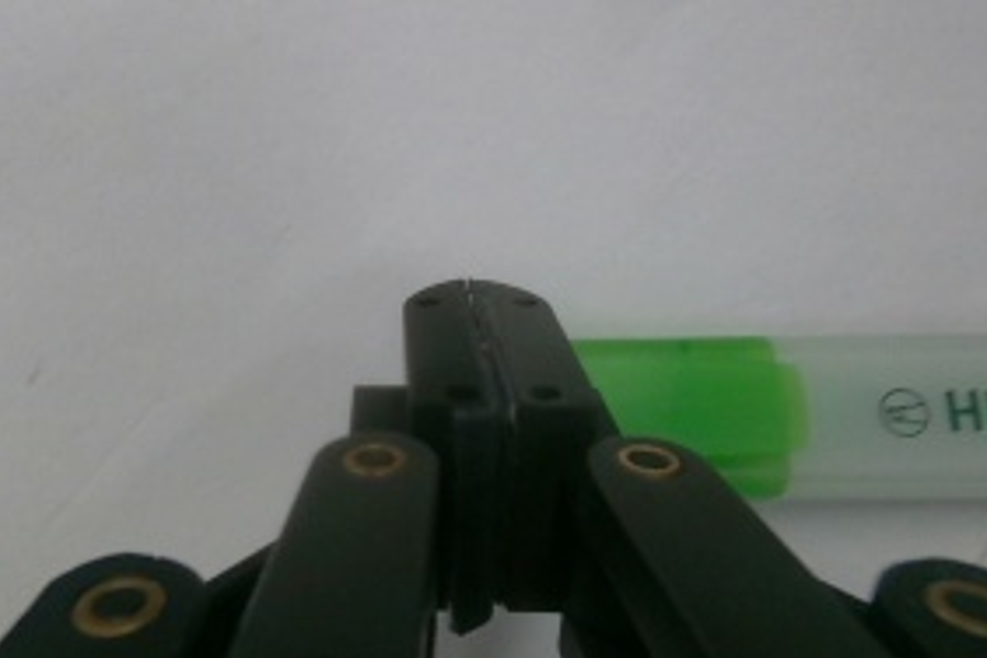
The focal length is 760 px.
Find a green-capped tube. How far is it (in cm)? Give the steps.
Position in the image: (855, 414)
Endpoints: (866, 336), (868, 493)
Span in pixels = sqrt((868 - 866)^2 + (493 - 336)^2) = 157 px
Real span ≈ 2.4 cm
Distance = focal length * real span / span in pixels = 760 * 2.4 / 157 = 11.6 cm
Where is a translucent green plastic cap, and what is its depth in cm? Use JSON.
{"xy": [698, 393], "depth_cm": 10.2}
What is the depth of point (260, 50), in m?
0.130
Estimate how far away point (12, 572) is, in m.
0.112
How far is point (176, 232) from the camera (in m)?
0.123
